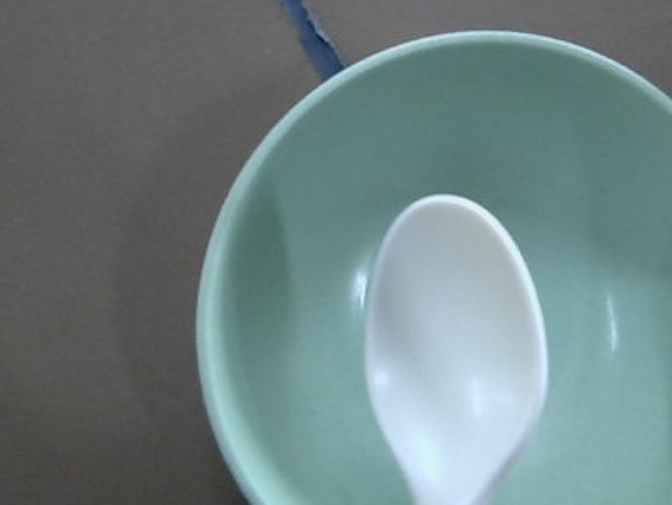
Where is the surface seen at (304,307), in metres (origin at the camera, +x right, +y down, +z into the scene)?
(-0.009, 0.015, 0.215)

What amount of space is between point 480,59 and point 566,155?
0.136 feet

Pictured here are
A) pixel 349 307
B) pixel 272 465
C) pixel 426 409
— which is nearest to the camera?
pixel 426 409

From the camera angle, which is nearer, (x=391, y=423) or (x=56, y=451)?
(x=391, y=423)

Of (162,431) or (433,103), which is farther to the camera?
(162,431)

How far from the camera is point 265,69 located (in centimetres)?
23.8

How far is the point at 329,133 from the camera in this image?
7.53 inches

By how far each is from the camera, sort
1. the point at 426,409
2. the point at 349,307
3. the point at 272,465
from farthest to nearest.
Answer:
the point at 349,307 → the point at 272,465 → the point at 426,409

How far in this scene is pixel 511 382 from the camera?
0.523 ft

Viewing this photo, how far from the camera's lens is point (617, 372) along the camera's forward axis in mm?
217

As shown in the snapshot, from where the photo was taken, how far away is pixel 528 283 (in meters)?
0.167

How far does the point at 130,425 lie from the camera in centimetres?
23.4

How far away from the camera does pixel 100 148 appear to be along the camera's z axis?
0.776ft

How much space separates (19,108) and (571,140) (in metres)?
0.160

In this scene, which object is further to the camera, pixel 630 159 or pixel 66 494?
pixel 66 494

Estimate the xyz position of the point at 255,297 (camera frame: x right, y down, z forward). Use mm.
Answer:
(-20, 11, 196)

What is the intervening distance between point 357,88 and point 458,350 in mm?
66

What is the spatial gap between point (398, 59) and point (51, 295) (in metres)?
0.125

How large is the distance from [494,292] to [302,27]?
0.376 feet

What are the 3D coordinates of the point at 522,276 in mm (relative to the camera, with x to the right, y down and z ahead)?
(40, 5, 167)

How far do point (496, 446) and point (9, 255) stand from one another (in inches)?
6.07

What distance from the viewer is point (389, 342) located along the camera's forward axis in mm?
169

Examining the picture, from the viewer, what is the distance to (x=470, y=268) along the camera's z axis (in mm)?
170
